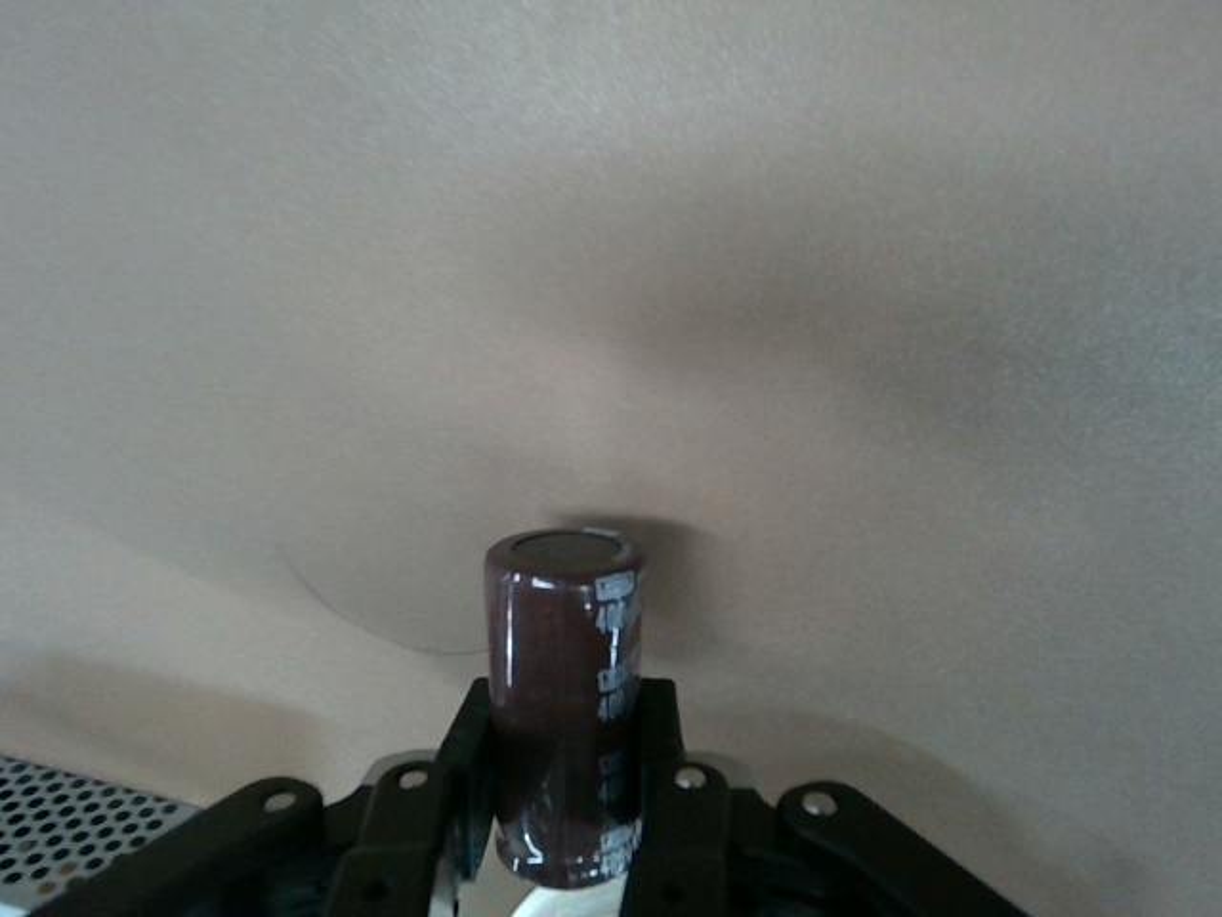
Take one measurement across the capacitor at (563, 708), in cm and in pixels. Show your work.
Real size ~ 2.7 cm
Edge pixels: (491, 708), (634, 708)
Size in pixels = 634 - 491 = 143 px
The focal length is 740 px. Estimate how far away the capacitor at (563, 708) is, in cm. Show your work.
Distance from the camera = focal length * real size / size in pixels = 740 * 2.7 / 143 = 14.0 cm
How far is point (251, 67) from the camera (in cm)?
14.0
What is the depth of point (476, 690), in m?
0.153
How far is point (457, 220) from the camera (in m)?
0.143
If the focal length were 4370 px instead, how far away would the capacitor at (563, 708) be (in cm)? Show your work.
Distance from the camera = focal length * real size / size in pixels = 4370 * 2.7 / 143 = 82.5 cm
